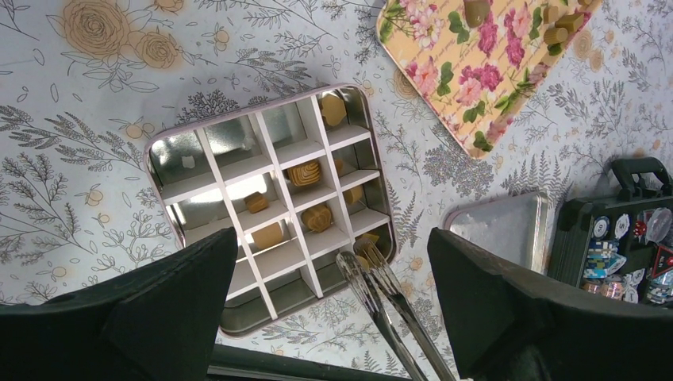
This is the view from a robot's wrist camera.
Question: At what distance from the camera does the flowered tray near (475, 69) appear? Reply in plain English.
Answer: Its depth is about 39.2 centimetres.

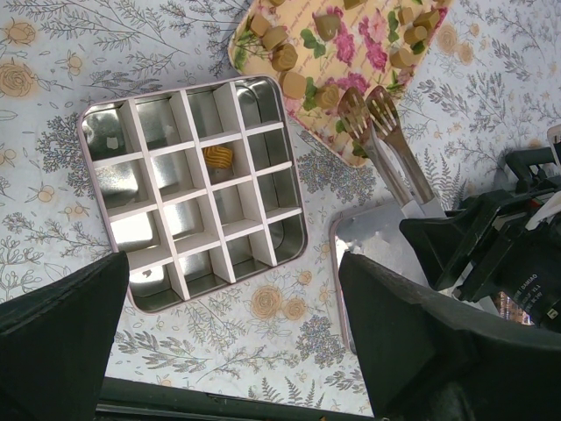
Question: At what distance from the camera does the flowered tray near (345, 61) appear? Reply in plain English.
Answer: Its depth is about 43.7 centimetres.

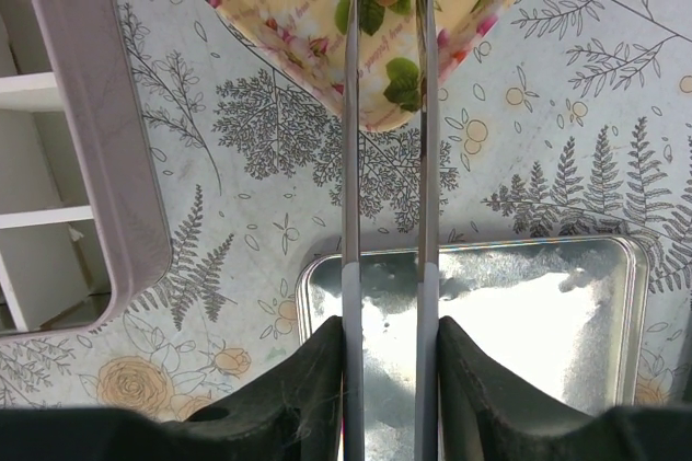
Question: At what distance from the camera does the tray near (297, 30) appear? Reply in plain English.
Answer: Its depth is about 21.0 centimetres.

